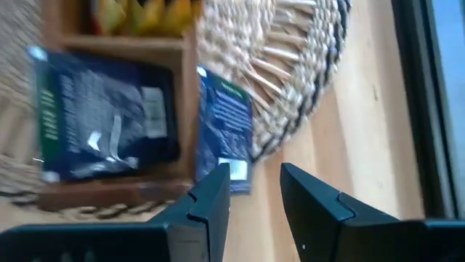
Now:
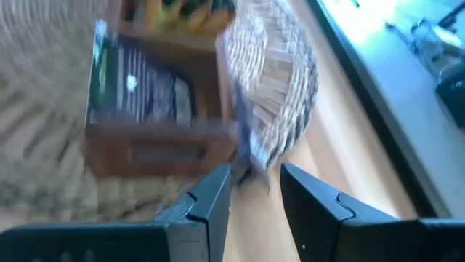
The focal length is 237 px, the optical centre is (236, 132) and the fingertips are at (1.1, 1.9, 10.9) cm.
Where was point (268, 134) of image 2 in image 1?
[262, 122]
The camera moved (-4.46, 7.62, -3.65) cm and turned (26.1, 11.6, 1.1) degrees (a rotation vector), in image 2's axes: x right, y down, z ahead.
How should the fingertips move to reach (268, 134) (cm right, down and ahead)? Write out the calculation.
Same point in image 1: (262, 122)
Lens distortion: small
Without the rotation = (262, 122) rotated by (-26.1, -11.6, -1.1) degrees = (214, 236)
Disparity in y = 236 - 134 = 102 px
Pixels from centre = 236 - 132 = 104 px
Depth = (focal length * move down - pixels from centre * move ahead) / disparity = (237 * 7.62 - 104 * (-3.65)) / 102 = (1805.94 - (-379.6)) / 102 = 2185.54 / 102 = 21.4 cm
Right of the camera = (x - centre x) * depth / focal length = (268 - 236) * 21.4 / 237 = 2.9 cm
Down from the camera = (y - centre y) * depth / focal length = (134 - 132) * 21.4 / 237 = 0.2 cm
From the fingertips = (right, down, depth) - fingertips = (2.9, 0.2, 21.4) - (1.1, 1.9, 10.9) = (1.8, -1.7, 10.5) cm
Would closing now pinch that exact spot? no
